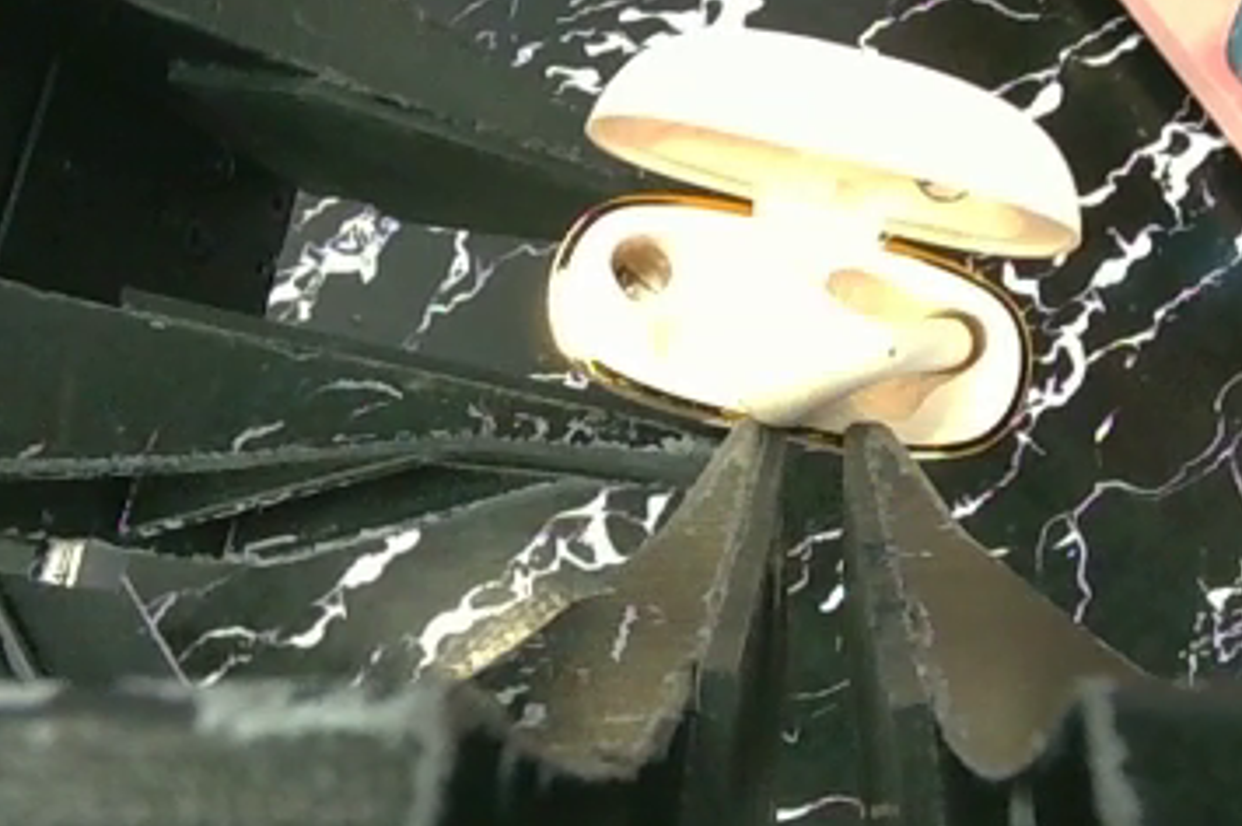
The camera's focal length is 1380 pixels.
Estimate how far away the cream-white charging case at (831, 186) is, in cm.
14.5
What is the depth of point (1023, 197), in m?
0.139
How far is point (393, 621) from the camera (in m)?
0.441
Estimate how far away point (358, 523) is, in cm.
18.1
